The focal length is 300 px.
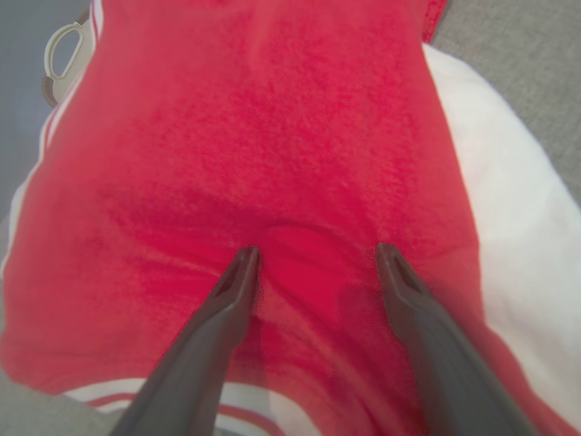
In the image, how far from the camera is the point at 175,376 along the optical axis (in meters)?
0.062

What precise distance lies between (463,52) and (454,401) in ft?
0.407

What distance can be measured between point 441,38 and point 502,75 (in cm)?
3.0

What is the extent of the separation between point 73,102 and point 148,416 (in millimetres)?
140

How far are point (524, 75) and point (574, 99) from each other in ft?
0.064

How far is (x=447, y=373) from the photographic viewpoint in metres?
0.060

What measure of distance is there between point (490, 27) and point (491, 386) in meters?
0.134

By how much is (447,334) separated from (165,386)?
0.061 meters

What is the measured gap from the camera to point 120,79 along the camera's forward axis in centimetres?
13.4

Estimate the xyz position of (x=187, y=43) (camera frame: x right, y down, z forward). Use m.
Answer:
(-0.044, -0.074, 0.130)

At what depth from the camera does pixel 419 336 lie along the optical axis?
0.230ft

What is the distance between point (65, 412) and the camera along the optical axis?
0.385 feet

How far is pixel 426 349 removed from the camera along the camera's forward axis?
2.63 inches

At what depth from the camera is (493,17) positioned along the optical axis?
0.114 meters

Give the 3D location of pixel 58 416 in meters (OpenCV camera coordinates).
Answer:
(-0.088, 0.075, 0.118)

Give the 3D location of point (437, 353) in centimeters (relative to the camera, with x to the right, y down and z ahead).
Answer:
(3.3, 3.1, 6.4)

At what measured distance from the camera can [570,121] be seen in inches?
3.67

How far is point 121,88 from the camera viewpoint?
0.432 feet
